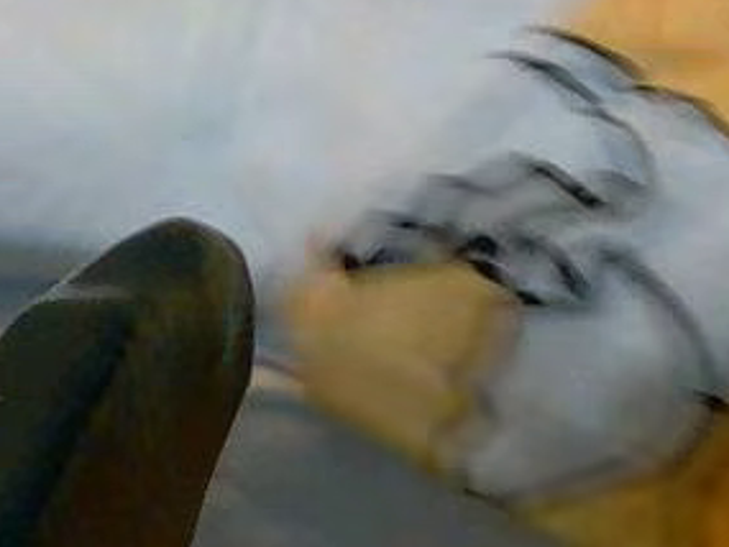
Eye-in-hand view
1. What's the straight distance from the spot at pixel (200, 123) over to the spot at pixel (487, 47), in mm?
142
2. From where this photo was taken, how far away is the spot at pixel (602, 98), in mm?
440
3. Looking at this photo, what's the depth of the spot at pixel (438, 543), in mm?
477
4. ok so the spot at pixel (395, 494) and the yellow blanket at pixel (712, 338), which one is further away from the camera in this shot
spot at pixel (395, 494)
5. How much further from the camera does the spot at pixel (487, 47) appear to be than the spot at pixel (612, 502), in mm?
79
